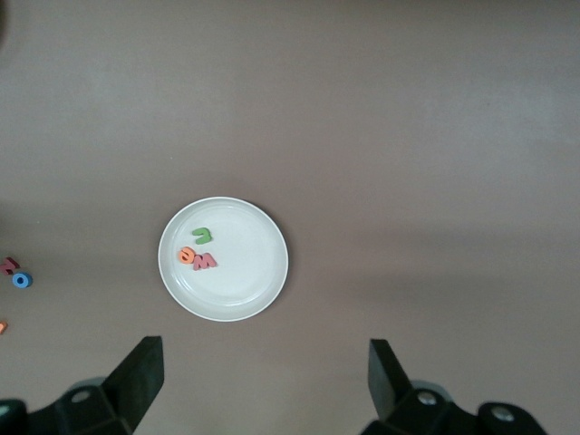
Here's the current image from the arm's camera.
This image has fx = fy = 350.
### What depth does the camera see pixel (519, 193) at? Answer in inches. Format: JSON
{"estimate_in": 21.1}

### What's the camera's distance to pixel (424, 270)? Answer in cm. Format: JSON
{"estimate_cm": 56.0}

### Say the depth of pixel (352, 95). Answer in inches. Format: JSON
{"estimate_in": 20.1}

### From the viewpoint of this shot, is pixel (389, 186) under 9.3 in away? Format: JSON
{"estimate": false}

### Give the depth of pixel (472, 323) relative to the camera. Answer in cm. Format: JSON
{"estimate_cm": 57.7}

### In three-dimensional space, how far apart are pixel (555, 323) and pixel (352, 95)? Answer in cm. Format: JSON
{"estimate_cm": 49.9}

